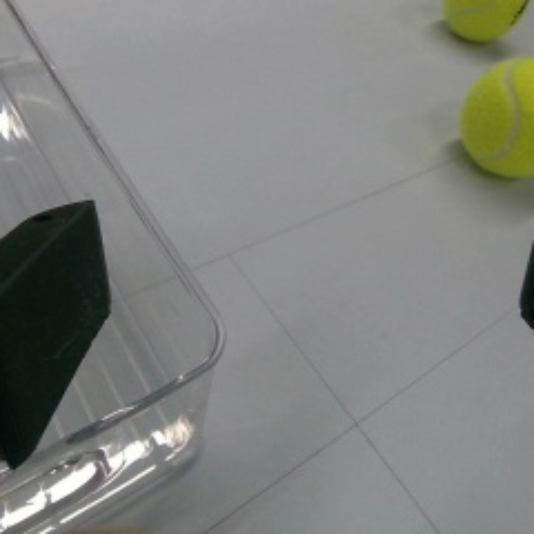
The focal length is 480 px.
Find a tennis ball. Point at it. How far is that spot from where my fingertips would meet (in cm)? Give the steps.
Where the fingertips would meet: pixel (306, 246), depth ≈ 10.8 cm
Tennis ball: pixel (526, 107), depth ≈ 24.9 cm
Forward = object depth - fingertip depth = 24.9 - 10.8 = 14.1 cm
Right of the fingertips ≈ 12.0 cm
Down from the fingertips ≈ -7.8 cm
Total distance = √(forward² + right² + down²) = √(14.1² + 12.0² + (-7.8)²) = 20.1 cm
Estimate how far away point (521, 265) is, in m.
0.250
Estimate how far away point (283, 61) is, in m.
0.331
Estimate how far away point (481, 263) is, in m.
0.246
